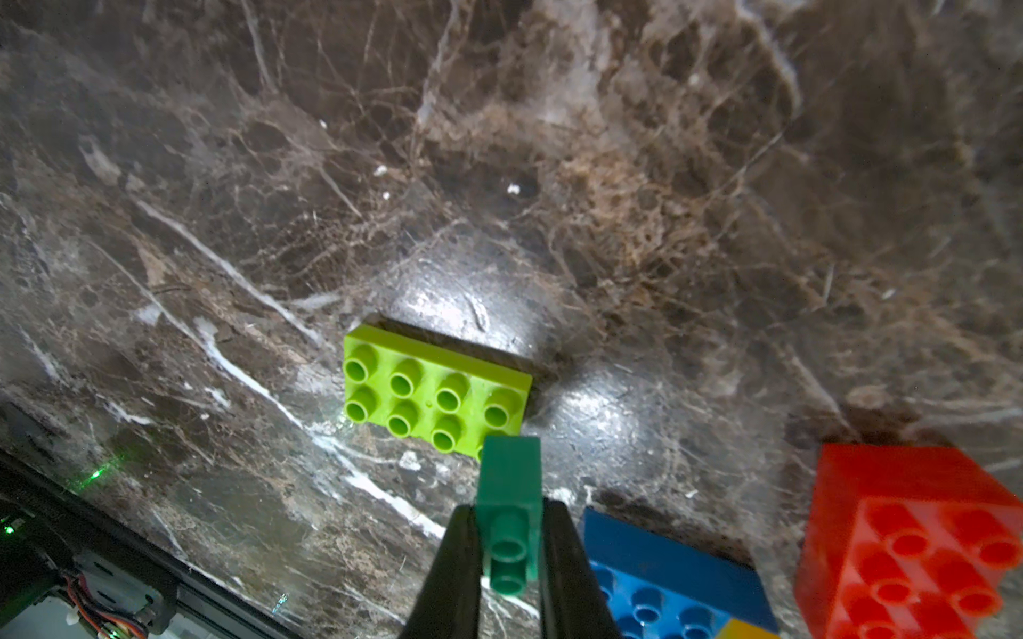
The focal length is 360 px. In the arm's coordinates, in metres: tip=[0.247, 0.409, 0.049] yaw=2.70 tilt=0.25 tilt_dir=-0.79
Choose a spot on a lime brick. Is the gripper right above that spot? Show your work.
Lime brick: pixel (438, 395)
Going straight down, the gripper lands at: (512, 523)
Error right in the image ≈ -0.030 m
Error up in the image ≈ 0.018 m
Image right, in the arm's axes = (cos(yaw), sin(yaw)) = (cos(2.70), sin(2.70)) = (-0.904, 0.427)
Image up, in the arm's axes = (-sin(yaw), cos(yaw)) = (-0.427, -0.904)
Move = error right × image right + error up × image up = -0.030 × (-0.904, 0.427) + 0.018 × (-0.427, -0.904) = (0.019, -0.029) m
Target = tip + move = (0.247, 0.409) + (0.019, -0.029) = (0.266, 0.380) m
Length of the move = √(0.019² + (-0.029)²) = 0.035 m
Lined up (within 0.02 m)? 0.035 ≥ 0.02, so no
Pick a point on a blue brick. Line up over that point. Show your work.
Blue brick: pixel (655, 575)
Going straight down, the gripper lands at: (512, 523)
Error right in the image ≈ 0.044 m
Error up in the image ≈ -0.037 m
Image right, in the arm's axes = (cos(yaw), sin(yaw)) = (cos(2.70), sin(2.70)) = (-0.904, 0.427)
Image up, in the arm's axes = (-sin(yaw), cos(yaw)) = (-0.427, -0.904)
Move = error right × image right + error up × image up = 0.044 × (-0.904, 0.427) + (-0.037) × (-0.427, -0.904) = (-0.024, 0.052) m
Target = tip + move = (0.247, 0.409) + (-0.024, 0.052) = (0.223, 0.461) m
Length of the move = √((-0.024)² + 0.052²) = 0.057 m
Lined up before moving (within 0.02 m)? 0.057 ≥ 0.02, so no
